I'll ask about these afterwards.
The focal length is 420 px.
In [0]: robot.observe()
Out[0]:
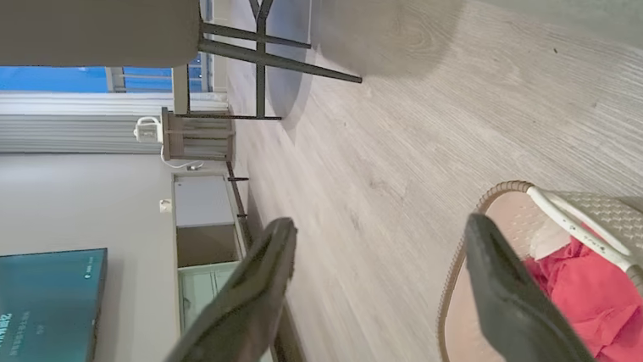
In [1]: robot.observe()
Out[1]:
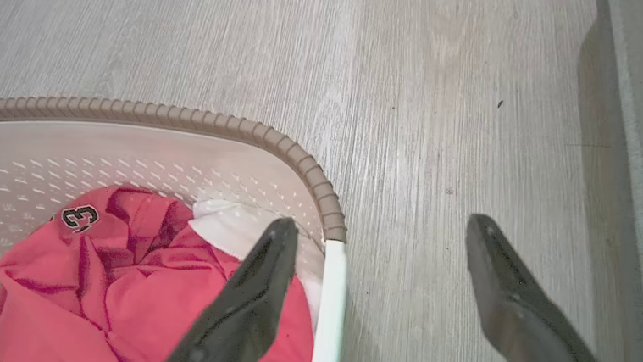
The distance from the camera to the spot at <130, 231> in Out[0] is 9.2 ft.
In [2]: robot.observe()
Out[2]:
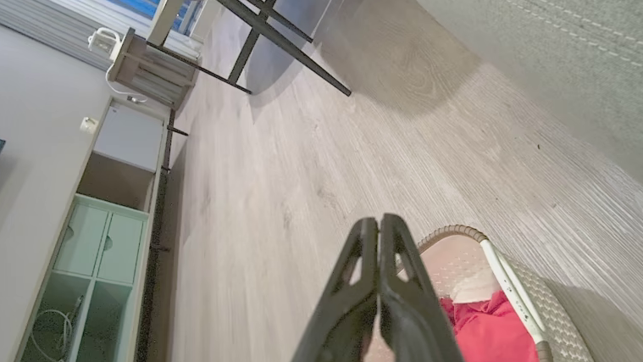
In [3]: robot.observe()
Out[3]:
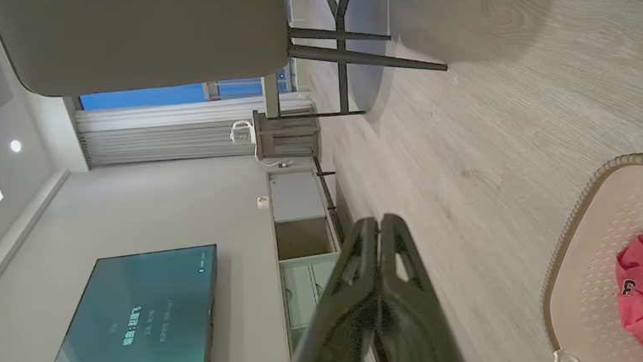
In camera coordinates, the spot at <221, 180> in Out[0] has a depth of 9.1 ft.
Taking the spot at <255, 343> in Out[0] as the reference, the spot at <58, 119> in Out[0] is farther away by 10.7 ft.
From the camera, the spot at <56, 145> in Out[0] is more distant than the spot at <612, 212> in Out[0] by 10.2 ft.
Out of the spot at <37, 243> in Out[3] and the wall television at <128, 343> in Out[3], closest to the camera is the wall television at <128, 343> in Out[3].
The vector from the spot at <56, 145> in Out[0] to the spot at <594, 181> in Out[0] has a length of 12.6 ft.
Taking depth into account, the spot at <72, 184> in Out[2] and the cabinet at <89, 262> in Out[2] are 2.5 ft apart.
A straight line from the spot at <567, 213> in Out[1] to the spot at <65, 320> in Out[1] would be 1.1 ft long.
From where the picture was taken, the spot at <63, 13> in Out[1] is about 1.6 ft away.
